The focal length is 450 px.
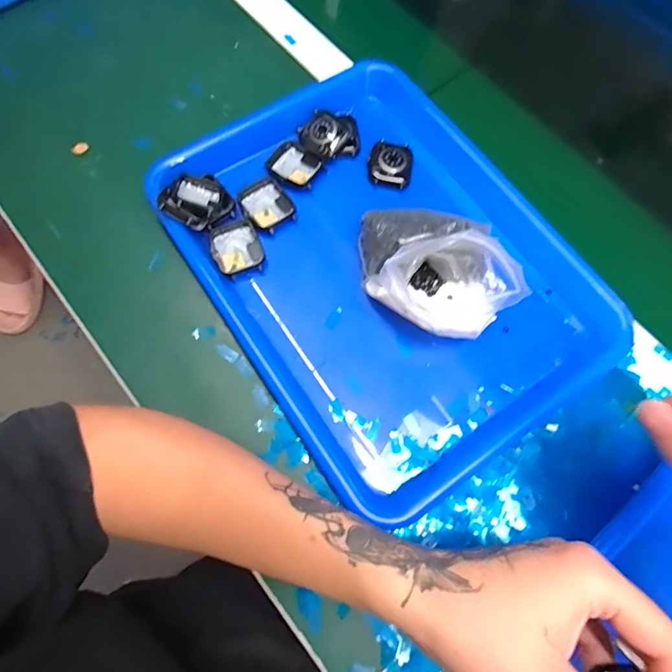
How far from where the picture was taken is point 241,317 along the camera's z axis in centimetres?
34.7

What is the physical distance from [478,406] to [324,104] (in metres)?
0.291

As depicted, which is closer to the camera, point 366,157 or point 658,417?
point 658,417

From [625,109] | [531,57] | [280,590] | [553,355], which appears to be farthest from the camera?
[531,57]

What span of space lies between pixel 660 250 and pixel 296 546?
45.9 centimetres

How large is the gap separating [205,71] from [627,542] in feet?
1.700

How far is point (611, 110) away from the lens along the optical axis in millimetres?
917

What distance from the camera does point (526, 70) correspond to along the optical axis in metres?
1.622

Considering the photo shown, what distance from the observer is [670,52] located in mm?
817

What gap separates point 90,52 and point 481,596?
0.545 metres

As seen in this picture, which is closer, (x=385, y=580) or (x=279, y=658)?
(x=385, y=580)

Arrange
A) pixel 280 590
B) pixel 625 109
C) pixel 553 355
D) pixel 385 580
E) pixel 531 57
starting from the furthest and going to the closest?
pixel 531 57 > pixel 625 109 > pixel 553 355 > pixel 280 590 > pixel 385 580

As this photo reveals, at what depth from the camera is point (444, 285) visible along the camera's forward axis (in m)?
0.356

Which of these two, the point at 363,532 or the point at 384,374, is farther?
the point at 384,374

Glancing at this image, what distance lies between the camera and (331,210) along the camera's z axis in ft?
1.239

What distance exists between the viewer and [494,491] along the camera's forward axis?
31.4cm

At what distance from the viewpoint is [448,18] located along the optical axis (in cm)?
155.4

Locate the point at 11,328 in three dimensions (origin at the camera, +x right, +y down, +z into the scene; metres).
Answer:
(-0.789, -0.018, 1.093)

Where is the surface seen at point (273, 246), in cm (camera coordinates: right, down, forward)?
(-5.1, -7.2, 36.5)

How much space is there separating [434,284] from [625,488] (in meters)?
0.193

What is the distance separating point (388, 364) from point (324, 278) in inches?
3.41

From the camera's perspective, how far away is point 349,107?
41.2cm

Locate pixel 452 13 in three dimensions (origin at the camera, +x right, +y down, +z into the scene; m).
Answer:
(0.397, -1.099, 1.535)
